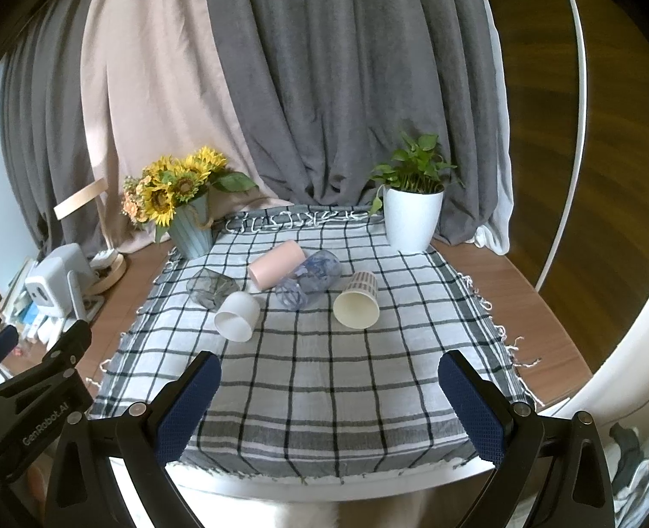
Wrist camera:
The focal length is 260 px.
- Give the range difference of the point at [138, 120] relative to the checked cloth at [325, 380]. Use mm. A rough figure will do. Tell me briefly.
- Something like 164 millimetres.
- Give a pixel on a sunflower vase, and its distance along the optical axis in mm.
- [191, 230], 600 millimetres
- How far into the scene is the white plant pot, counting from the camera in mm? A rough figure will do. Tell me briefly.
- Approximately 547 millimetres.
- How far off is the point at [195, 74] from whoever took this picture in mm? A rough figure will do. Tell me briefly.
- Its depth is about 489 millimetres.
